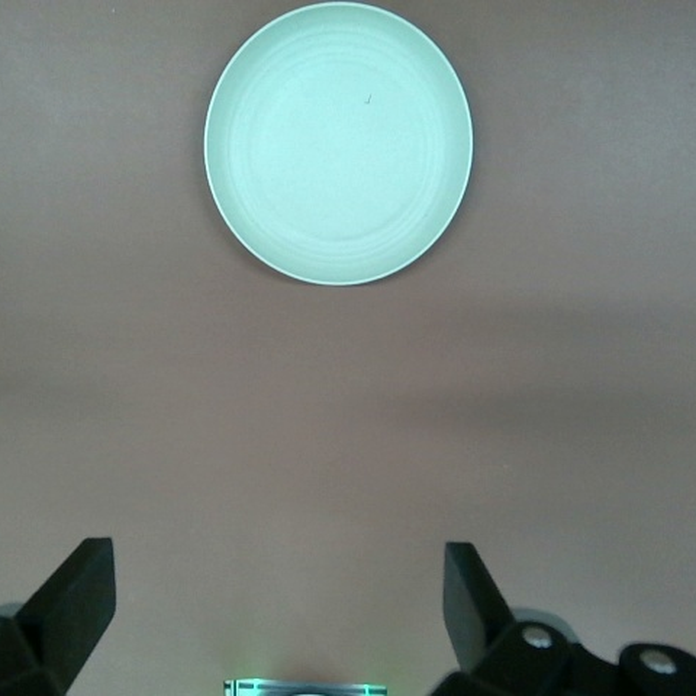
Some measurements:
Operator: How much space is there between your fingertips and the green plate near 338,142? Answer in a sentence.
Robot: Right now, the green plate is 15.9 inches from the gripper tips.
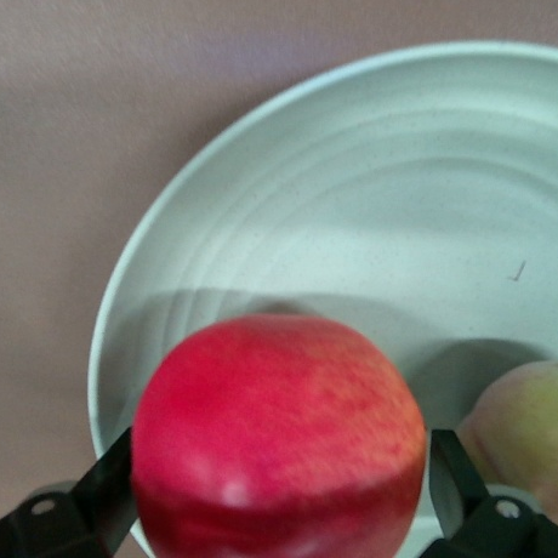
Operator: How much space is there between your fingertips and the mint green plate near 422,205? Answer in a sentence.
Robot: Right now, the mint green plate near 422,205 is 3.6 inches from the gripper tips.
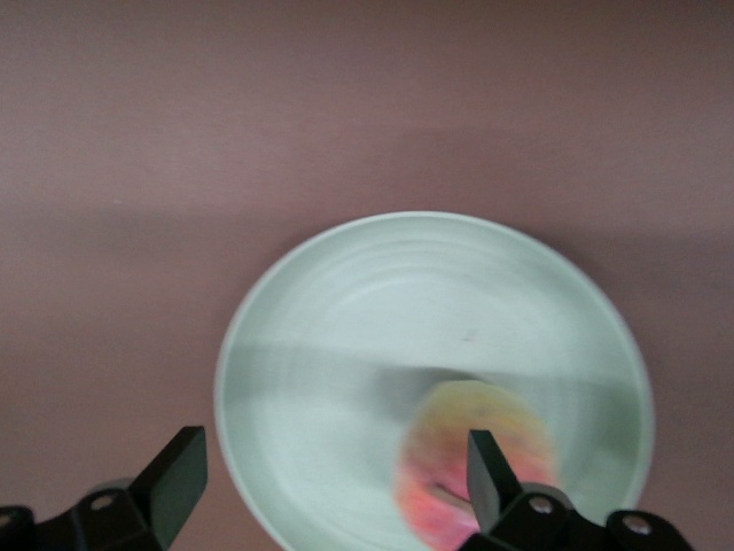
Operator: How much space is there between your fingertips and the green plate near 400,224? Answer in a sentence.
Robot: Right now, the green plate near 400,224 is 4.3 inches from the gripper tips.
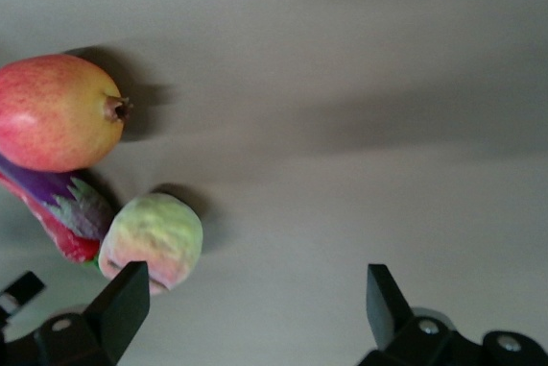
Operator: How much space is there between your fingertips and the pomegranate-like fruit near 50,112? Answer in a sentence.
Robot: Right now, the pomegranate-like fruit near 50,112 is 6.0 inches from the gripper tips.
